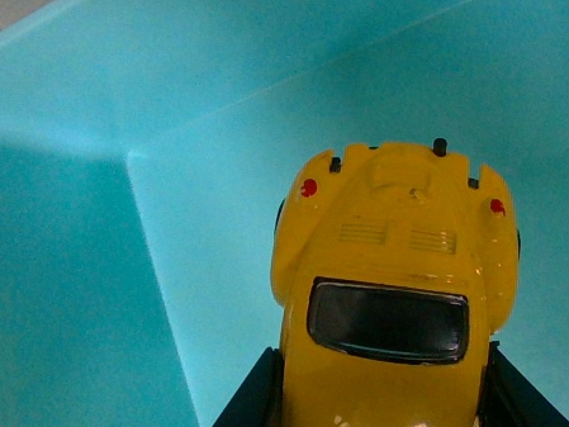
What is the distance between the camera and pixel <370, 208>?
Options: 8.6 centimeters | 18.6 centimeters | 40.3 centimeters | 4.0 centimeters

8.6 centimeters

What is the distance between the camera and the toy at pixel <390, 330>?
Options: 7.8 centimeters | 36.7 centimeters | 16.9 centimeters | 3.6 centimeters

7.8 centimeters

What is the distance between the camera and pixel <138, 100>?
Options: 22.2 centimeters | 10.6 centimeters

22.2 centimeters

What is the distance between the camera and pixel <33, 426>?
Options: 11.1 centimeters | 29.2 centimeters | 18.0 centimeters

18.0 centimeters

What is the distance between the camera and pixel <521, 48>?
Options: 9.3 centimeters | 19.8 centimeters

19.8 centimeters

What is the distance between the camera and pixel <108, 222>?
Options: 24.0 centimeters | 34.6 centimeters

24.0 centimeters

